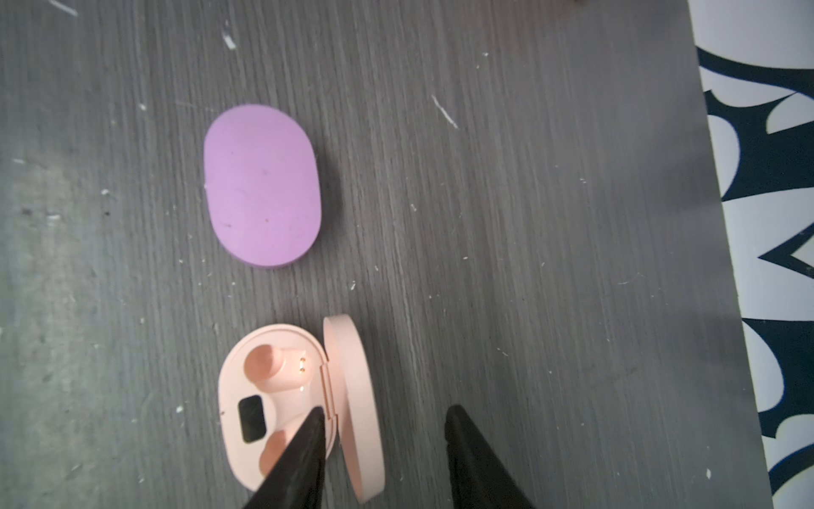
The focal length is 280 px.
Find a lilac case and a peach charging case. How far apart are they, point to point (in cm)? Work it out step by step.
Lilac case: pixel (261, 179), depth ≈ 10.9 cm
Peach charging case: pixel (278, 366), depth ≈ 11.3 cm
Gap across the image ≈ 6.9 cm
Depth gap = 11.3 - 10.9 = 0.4 cm
Straight-line distance = sqrt(gap across the image^2 + depth gap^2) = sqrt(6.9^2 + 0.4^2) = 6.9 cm
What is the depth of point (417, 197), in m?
0.163
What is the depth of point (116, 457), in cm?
10.6
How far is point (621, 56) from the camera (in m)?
0.257
